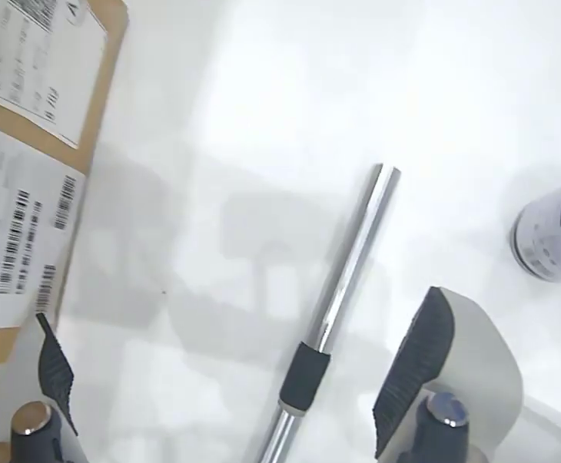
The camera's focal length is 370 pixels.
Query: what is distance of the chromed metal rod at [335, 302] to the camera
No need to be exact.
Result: Close to 20 centimeters.
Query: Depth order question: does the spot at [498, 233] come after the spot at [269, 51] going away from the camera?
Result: no
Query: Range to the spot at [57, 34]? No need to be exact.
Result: Depth: 19 centimeters.
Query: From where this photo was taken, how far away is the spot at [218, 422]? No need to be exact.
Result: 21 centimeters or so.
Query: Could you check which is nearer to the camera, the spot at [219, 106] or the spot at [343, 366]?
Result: Closer: the spot at [343, 366]
